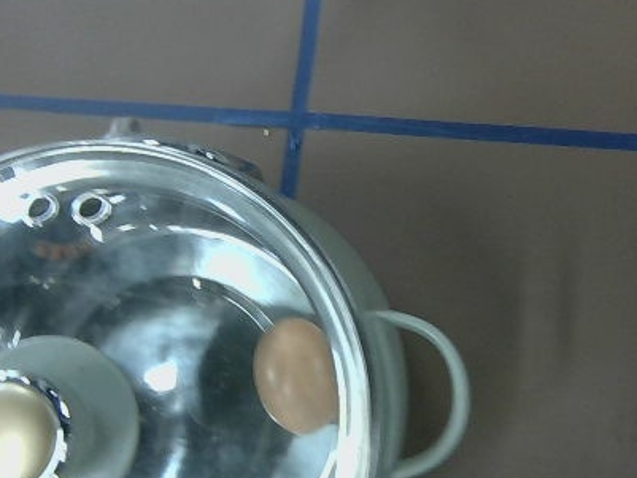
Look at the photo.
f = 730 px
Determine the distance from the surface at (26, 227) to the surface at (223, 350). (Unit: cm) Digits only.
11.2

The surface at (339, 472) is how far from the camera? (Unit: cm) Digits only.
28.8

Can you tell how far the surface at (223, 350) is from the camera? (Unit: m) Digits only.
0.386

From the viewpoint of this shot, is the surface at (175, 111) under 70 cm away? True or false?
True.

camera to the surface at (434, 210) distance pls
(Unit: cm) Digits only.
41.9

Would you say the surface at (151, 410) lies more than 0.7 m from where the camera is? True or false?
False.

